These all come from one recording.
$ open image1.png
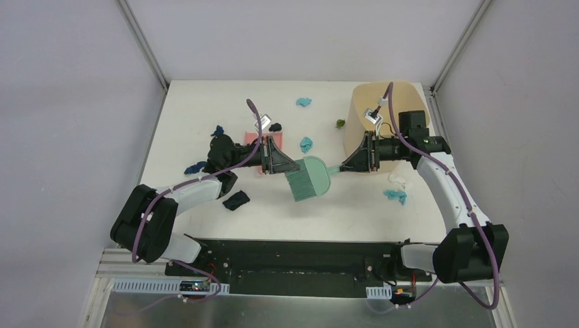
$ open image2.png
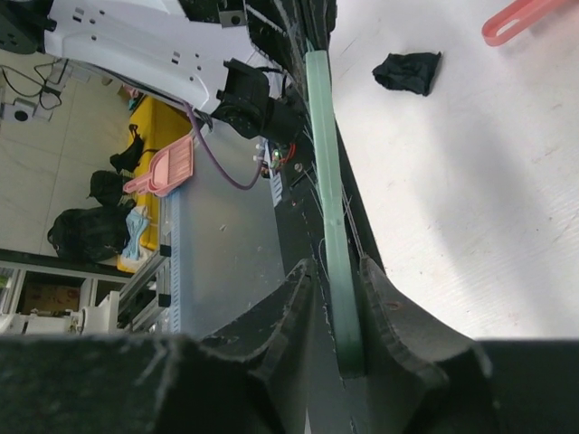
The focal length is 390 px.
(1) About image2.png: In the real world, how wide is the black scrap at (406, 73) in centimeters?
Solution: roughly 4.6 cm
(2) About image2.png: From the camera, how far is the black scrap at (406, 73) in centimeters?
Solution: That's 47.1 cm.
